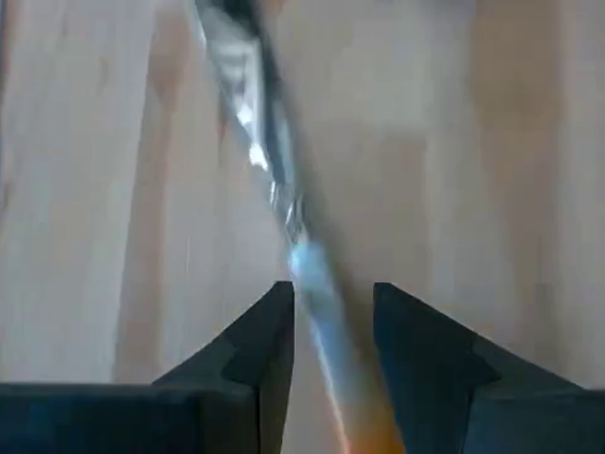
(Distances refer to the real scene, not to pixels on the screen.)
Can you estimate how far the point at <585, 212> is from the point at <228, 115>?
10.8 centimeters

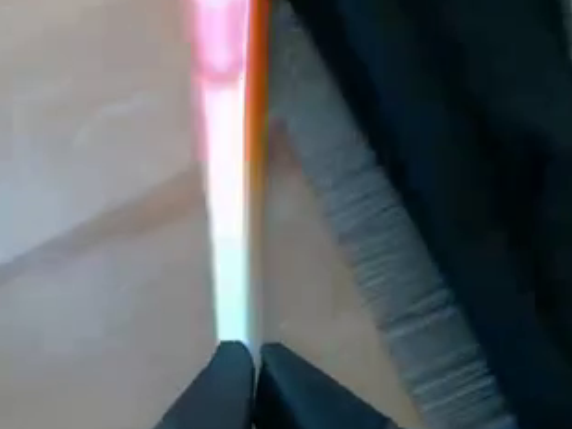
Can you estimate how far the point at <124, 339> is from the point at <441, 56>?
8.3 centimeters

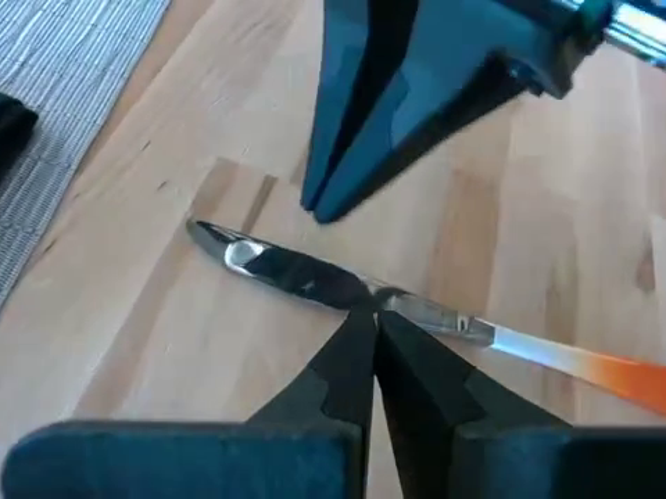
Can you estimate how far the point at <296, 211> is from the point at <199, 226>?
4.1 centimeters

